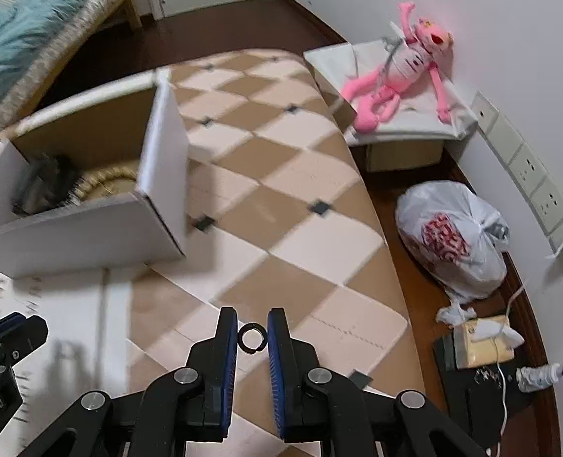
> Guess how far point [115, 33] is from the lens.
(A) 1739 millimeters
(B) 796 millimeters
A
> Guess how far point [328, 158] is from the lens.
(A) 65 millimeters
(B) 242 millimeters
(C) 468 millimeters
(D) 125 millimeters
B
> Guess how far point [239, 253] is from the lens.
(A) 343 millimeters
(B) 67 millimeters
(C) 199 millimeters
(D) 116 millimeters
C
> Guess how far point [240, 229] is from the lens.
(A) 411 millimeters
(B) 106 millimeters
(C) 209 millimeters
C
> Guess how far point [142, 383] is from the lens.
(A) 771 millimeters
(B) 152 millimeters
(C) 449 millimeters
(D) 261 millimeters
B
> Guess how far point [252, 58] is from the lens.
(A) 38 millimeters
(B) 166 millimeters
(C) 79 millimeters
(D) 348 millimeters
D
